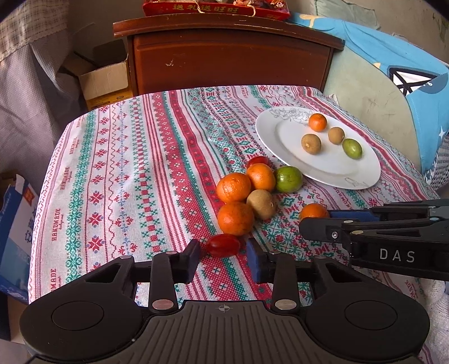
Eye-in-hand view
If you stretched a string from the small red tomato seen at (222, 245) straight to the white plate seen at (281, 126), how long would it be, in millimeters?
222 millimeters

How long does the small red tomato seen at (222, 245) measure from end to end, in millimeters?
27 millimeters

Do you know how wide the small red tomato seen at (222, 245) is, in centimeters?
1.9 centimeters

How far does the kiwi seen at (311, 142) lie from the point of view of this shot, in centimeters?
25.5 centimeters

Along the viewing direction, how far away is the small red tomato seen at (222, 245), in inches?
6.4 inches

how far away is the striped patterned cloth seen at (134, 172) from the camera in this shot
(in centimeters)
22.0 centimeters

